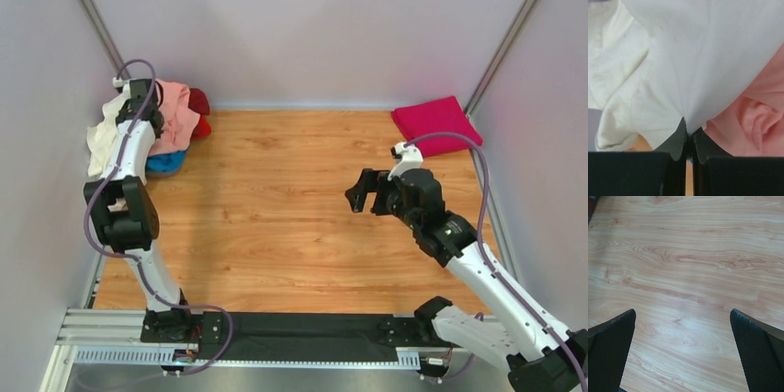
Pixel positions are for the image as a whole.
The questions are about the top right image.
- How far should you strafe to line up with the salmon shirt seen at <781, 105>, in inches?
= right by 3.4
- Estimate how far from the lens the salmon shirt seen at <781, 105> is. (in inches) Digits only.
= 6.2
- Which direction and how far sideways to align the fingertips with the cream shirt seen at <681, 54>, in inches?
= left by 0.4
